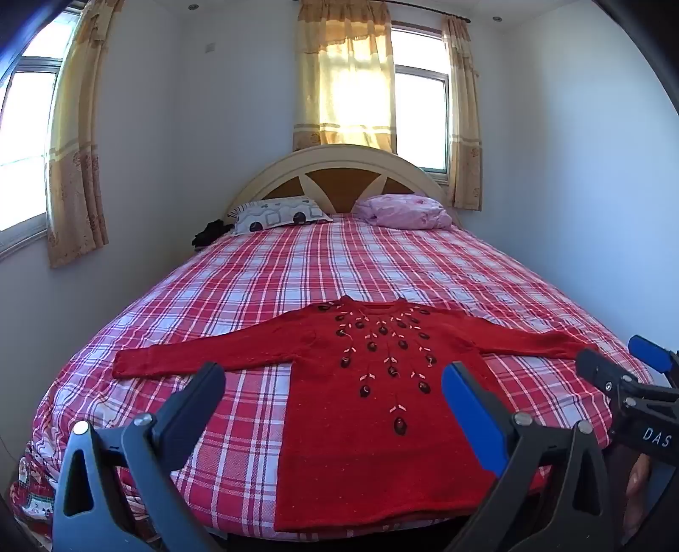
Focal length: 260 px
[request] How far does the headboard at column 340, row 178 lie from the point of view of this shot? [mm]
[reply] 1828 mm.
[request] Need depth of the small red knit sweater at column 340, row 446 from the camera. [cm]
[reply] 30 cm.
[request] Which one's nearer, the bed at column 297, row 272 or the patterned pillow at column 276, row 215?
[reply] The bed.
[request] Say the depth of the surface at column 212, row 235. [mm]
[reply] 1712 mm.
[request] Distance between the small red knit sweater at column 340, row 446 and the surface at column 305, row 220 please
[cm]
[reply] 142 cm.
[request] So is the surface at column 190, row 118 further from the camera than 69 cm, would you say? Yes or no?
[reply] Yes.
